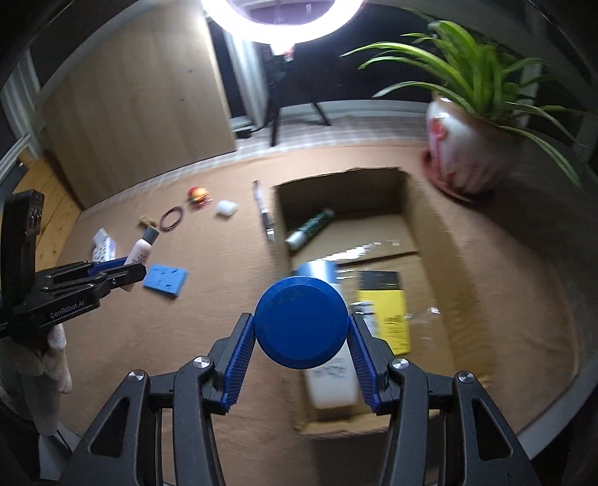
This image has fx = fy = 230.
Query: Let me know the depth of the wooden panel near [138, 116]. In inches, please. Digits only.
Result: 13.6
Query: Farther one, the cardboard box near [429, 209] or the blue disc near [301, 321]?
Result: cardboard box
Query: Taking 4 in as the threshold, is the potted plant near [467, 149] beyond it from the camera? Answer yes or no.
Result: Yes.
Query: So how far away from us is the tripod near [274, 119] in this picture? In inches, please. Digits only.
Result: 15.9
Query: Distance from camera: which is greater, the surface at [257, 283] or the surface at [128, 248]?
Result: surface at [128, 248]
Query: Measure the straight-line distance from the potted plant near [467, 149] to the surface at [220, 213]. In inches, please. Digits only.
Result: 14.6
Query: how far apart the tripod near [274, 119] and the cardboard box near [429, 209]
In inches, please. Digits only.
Result: 13.6
Query: Of the surface at [314, 244] and the surface at [220, 213], which sits deeper in the scene?
Result: surface at [220, 213]
